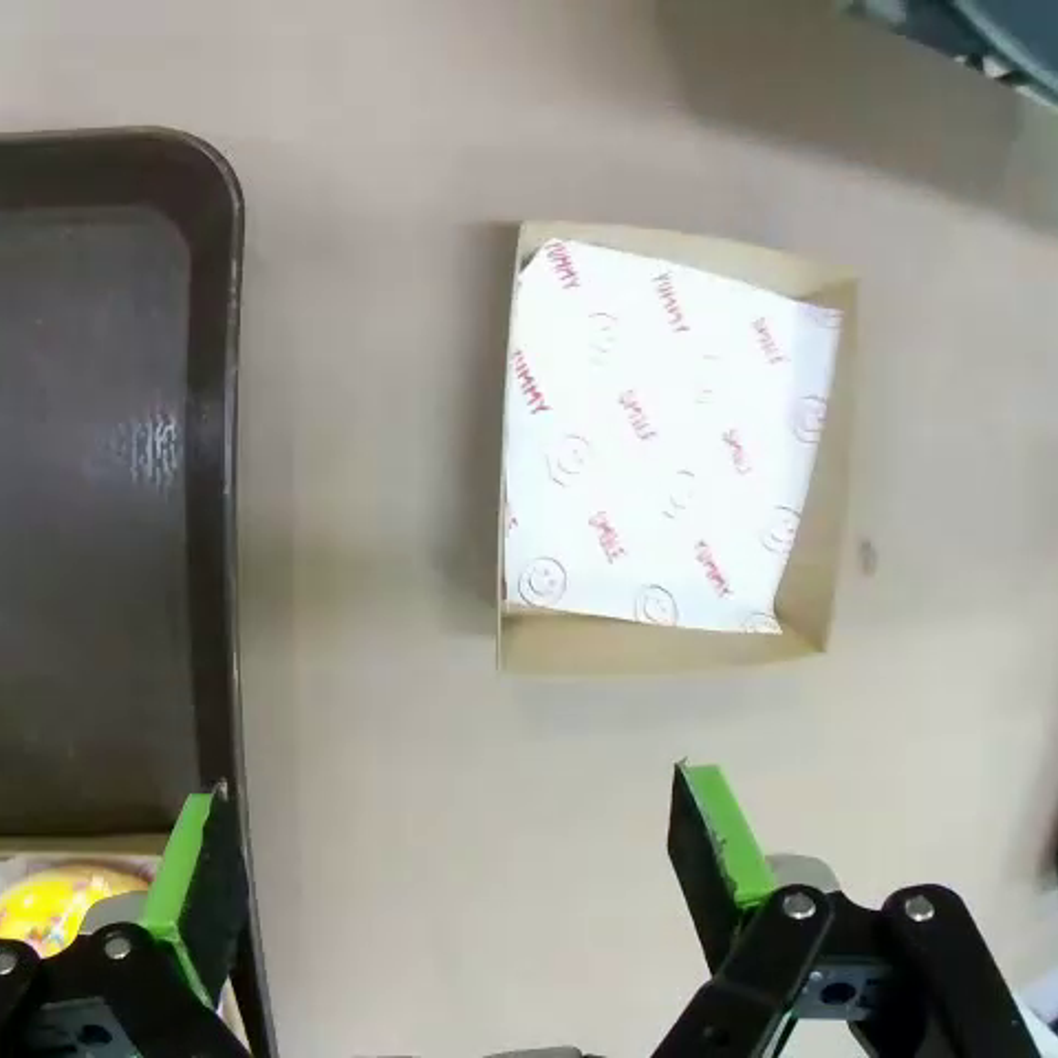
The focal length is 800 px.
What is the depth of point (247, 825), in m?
0.274
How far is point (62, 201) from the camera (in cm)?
21.7
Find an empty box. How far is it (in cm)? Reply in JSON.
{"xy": [673, 474], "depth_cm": 28.3}
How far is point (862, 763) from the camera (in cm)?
34.3
